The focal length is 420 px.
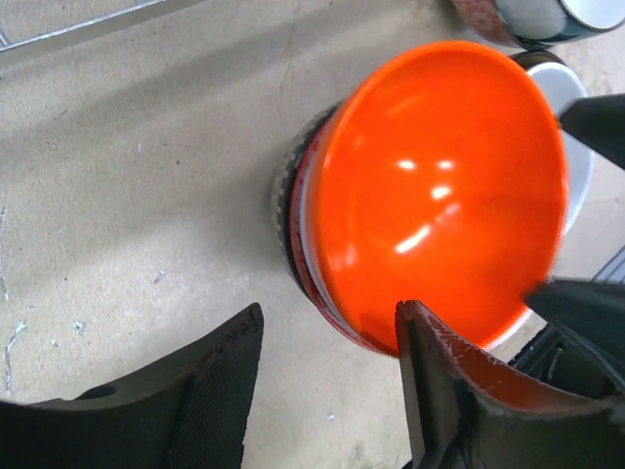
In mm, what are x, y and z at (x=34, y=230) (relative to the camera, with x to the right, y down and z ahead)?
(-107, -2, 175)

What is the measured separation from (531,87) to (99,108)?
0.170 metres

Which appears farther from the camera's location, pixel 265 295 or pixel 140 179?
pixel 265 295

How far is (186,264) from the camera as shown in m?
0.210

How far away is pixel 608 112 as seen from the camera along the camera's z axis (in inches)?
6.26

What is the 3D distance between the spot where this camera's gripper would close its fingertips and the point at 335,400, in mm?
158

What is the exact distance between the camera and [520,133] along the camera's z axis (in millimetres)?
163

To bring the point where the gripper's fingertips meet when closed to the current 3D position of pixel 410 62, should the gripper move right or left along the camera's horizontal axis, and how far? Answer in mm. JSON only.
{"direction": "right", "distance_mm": 23}

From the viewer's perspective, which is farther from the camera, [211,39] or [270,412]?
[270,412]

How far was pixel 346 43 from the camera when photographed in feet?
0.779

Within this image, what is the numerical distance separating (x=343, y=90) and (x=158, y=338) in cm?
16.5

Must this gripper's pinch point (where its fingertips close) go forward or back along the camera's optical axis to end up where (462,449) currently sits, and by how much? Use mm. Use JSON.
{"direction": "back", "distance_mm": 73}

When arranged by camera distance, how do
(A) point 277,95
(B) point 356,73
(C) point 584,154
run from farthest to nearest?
(C) point 584,154 > (B) point 356,73 > (A) point 277,95

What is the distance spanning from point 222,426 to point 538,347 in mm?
428

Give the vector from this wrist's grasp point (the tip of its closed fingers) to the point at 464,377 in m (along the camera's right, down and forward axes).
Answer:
(0.021, 0.002, -0.068)

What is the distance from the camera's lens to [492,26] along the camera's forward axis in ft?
0.769

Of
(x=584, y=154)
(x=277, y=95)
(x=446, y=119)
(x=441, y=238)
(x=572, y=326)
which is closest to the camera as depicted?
(x=572, y=326)

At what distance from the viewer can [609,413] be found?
0.116ft

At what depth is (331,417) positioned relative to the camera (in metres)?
0.282

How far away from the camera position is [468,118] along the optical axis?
0.164m

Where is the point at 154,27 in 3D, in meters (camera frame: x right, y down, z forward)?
(-0.066, -0.087, 0.185)

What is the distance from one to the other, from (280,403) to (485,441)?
0.699 ft

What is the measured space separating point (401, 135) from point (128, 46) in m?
0.118

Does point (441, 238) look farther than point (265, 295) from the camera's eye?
No

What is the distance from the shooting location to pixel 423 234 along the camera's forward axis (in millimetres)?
185

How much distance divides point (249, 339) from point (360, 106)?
7.9cm

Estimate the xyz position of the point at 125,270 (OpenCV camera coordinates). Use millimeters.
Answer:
(-82, 16, 195)
